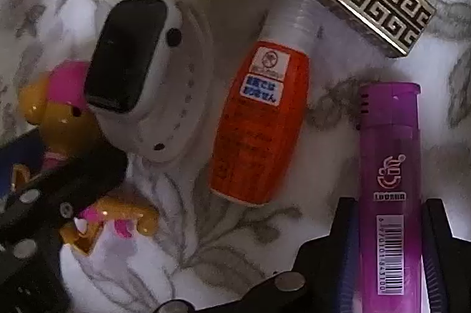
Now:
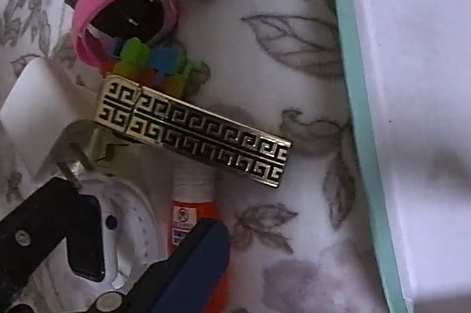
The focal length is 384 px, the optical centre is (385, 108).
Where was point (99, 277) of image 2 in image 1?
[123, 109]
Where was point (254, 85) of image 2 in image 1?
out of view
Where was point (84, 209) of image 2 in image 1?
[140, 15]
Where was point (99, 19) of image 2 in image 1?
out of view
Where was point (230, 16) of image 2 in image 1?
out of view
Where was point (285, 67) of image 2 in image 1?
out of view
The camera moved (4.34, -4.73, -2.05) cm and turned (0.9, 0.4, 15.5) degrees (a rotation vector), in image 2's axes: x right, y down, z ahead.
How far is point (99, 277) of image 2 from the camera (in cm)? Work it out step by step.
In image 1: (123, 109)
Lens distortion: too large to triangulate
Depth ≈ 11.1 cm
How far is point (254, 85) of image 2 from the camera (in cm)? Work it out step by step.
In image 1: out of view, so can't triangulate
Depth ≈ 16.1 cm
